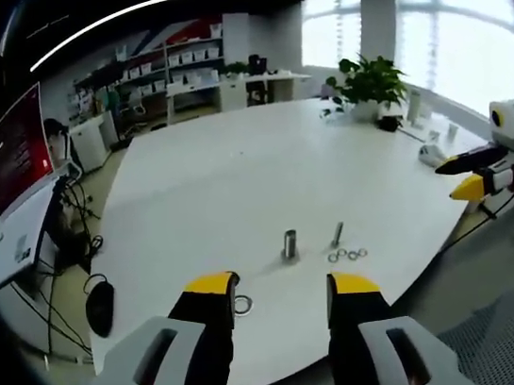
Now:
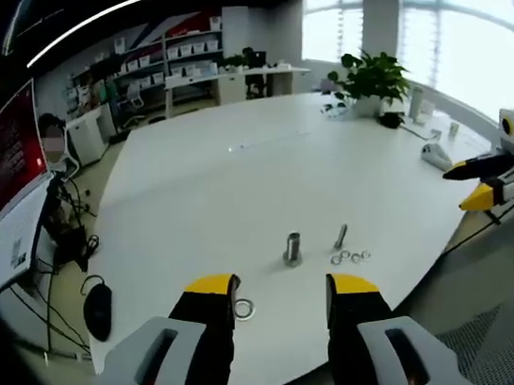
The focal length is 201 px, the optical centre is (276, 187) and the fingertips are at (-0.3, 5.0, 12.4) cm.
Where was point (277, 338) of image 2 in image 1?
[275, 333]
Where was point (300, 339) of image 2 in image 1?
[299, 335]
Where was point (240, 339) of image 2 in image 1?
[239, 337]
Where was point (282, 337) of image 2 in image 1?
[280, 332]
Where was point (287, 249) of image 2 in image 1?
[284, 247]
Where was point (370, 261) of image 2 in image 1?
[367, 259]
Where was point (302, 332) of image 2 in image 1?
[300, 328]
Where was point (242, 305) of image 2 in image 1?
[240, 301]
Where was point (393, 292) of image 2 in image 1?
[390, 286]
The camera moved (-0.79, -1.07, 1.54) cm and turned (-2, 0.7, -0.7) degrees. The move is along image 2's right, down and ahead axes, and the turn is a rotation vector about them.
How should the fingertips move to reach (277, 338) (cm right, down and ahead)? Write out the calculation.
In image 1: (275, 333)
Lens distortion: too large to triangulate
Estimated depth ≈ 22.0 cm
Right of the camera ≈ 0.1 cm
Down from the camera ≈ 20.8 cm
From the fingertips = (right, down, depth) − fingertips = (0.1, 20.8, 22.0) − (-0.3, 5.0, 12.4) = (0.4, 15.8, 9.6) cm
Between the fingers? no
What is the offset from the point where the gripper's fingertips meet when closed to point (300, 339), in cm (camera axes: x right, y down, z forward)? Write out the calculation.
In image 1: (299, 335)
Lens distortion: too large to triangulate
Estimated depth ≈ 21.8 cm
Right of the camera ≈ 3.2 cm
Down from the camera ≈ 20.9 cm
From the fingertips = (right, down, depth) − fingertips = (3.2, 20.9, 21.8) − (-0.3, 5.0, 12.4) = (3.5, 15.9, 9.4) cm
Between the fingers? no
